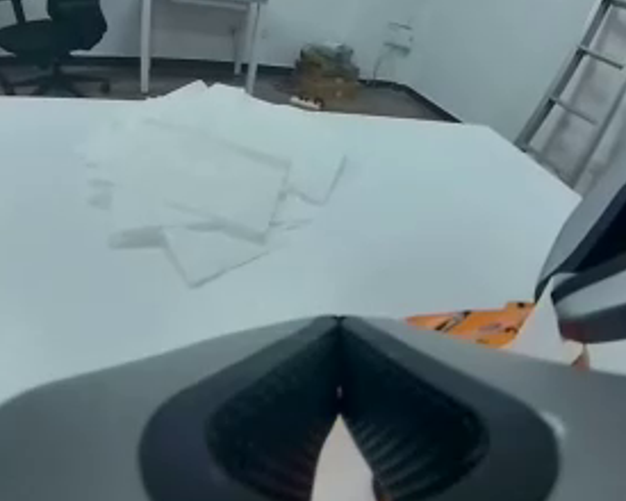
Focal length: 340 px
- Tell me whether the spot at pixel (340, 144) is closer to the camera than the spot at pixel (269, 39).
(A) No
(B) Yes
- B
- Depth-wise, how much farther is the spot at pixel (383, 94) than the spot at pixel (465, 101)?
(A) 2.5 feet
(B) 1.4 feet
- B
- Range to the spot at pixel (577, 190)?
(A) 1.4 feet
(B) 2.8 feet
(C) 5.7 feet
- C
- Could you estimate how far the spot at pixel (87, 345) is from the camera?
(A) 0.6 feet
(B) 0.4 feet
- A
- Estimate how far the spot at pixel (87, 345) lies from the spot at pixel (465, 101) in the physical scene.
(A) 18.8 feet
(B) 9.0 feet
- B
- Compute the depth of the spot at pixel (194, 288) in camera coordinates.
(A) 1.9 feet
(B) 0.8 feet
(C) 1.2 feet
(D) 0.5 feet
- B
